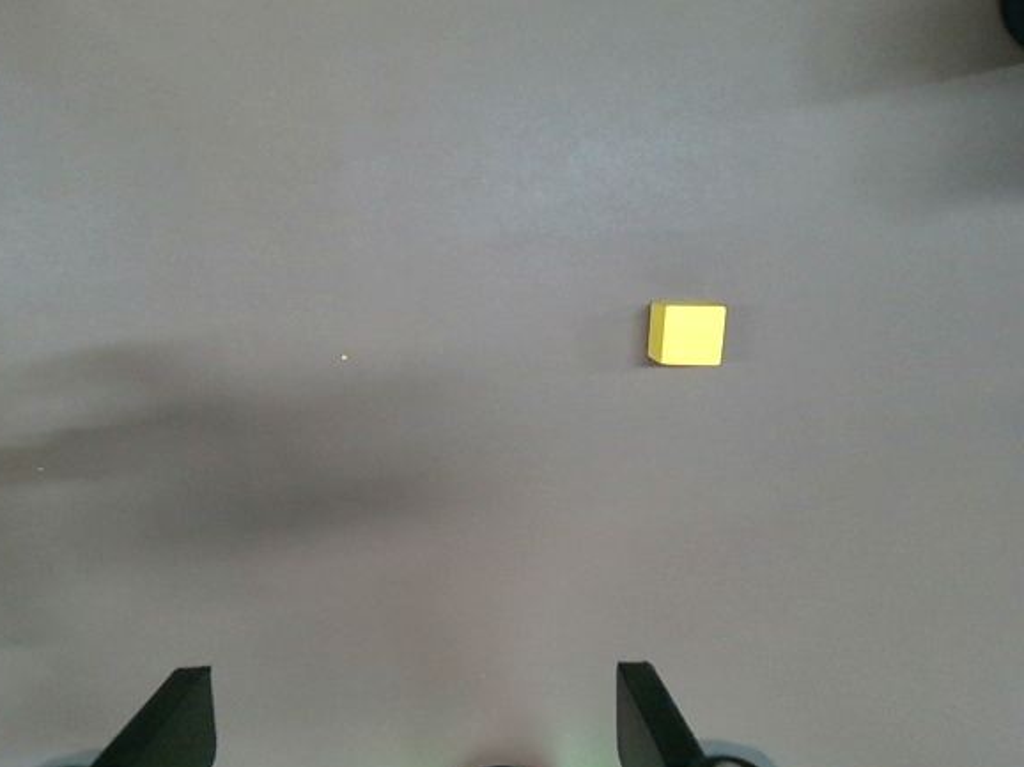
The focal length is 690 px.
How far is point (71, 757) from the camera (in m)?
0.726
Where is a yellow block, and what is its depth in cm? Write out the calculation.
Pixel: (688, 332)
Edge pixels: (648, 331), (723, 336)
Size in pixels = √((723 - 648)² + (336 - 331)²) = 75 px
Physical size ≈ 6.0 cm
Depth = focal length × physical size / size in pixels = 690 × 6.0 / 75 = 55.2 cm
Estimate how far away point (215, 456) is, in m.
0.641
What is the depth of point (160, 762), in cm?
12.3
